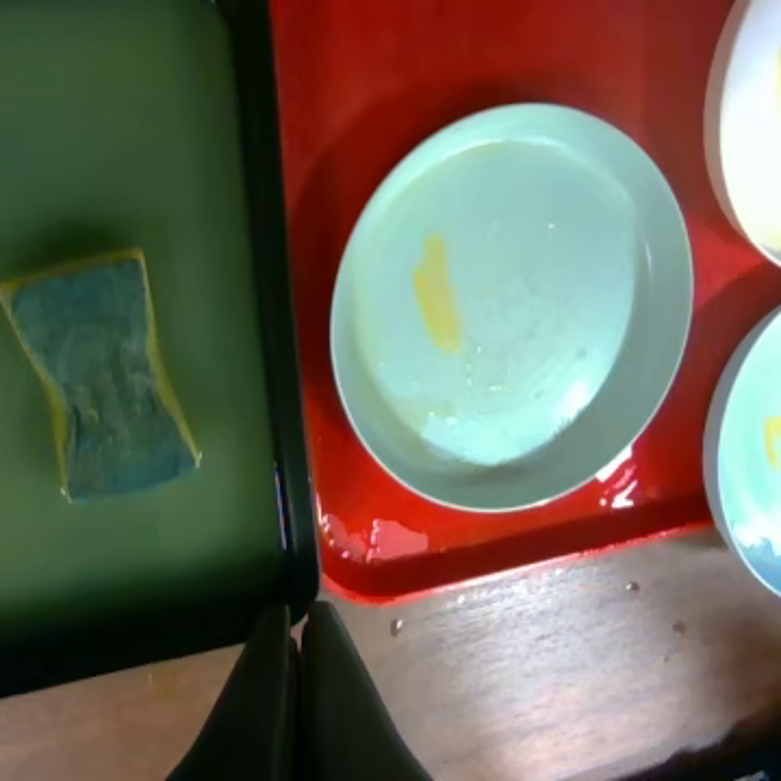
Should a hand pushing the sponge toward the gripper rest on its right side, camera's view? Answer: no
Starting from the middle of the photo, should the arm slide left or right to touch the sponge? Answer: left
